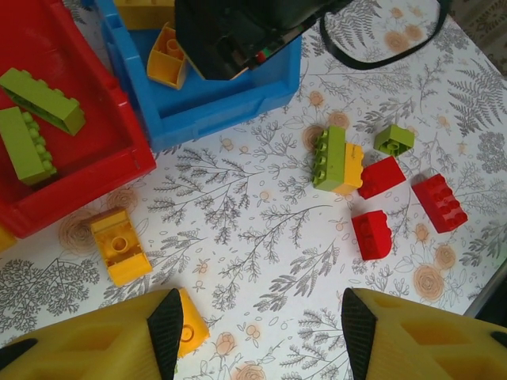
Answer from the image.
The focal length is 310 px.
In the frame, is the lime green lego near (25, 146) left or right of the gripper jaws?
A) left
B) right
A)
Can you tell me which way the gripper should slide sideways to line up with the lime green brick near (329, 146)?
A) right
B) left
A)
